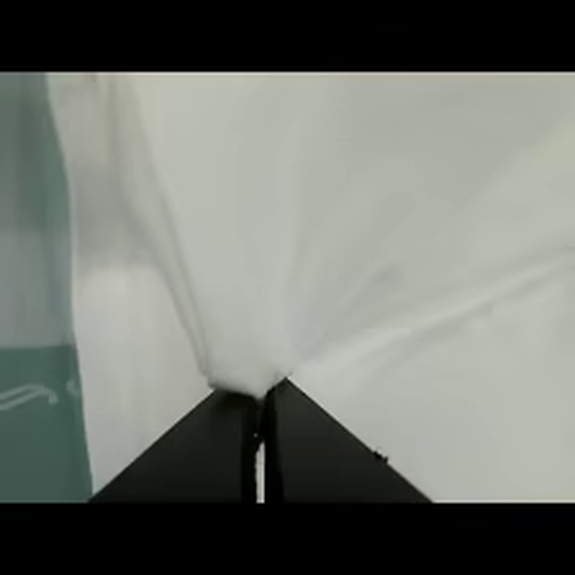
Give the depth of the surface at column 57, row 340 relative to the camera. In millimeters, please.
201 millimeters
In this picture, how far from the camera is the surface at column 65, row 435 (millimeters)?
212 millimeters
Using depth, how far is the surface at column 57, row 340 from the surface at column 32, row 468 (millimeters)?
47 millimeters
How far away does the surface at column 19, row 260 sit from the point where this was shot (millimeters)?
186 millimeters
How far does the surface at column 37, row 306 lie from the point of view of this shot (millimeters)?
193 millimeters
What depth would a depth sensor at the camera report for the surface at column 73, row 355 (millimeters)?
205 millimeters
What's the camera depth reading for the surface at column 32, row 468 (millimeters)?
209 millimeters
